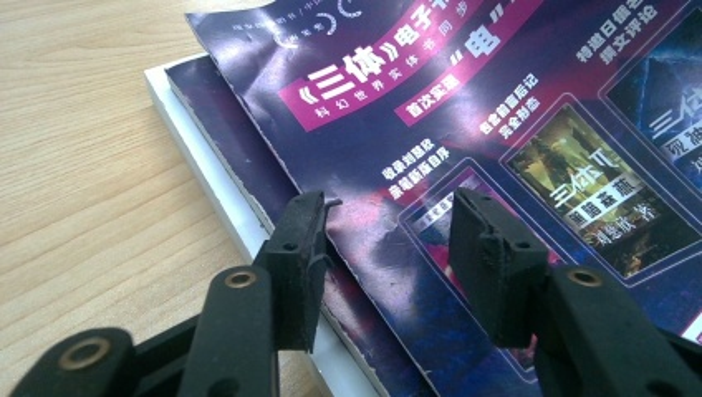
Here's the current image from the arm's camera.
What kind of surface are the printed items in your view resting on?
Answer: A light wooden surface
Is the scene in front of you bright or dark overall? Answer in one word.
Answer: Bright
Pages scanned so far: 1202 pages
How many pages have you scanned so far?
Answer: 1202 pages
How far does the surface at (x=524, y=197) lie from the point of view of this shot in mm?
Answer: 113 millimeters
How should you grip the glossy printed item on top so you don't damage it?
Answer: Gently by the edge, without creasing it
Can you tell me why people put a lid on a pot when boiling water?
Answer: A lid keeps the heat in, so the water boils faster.
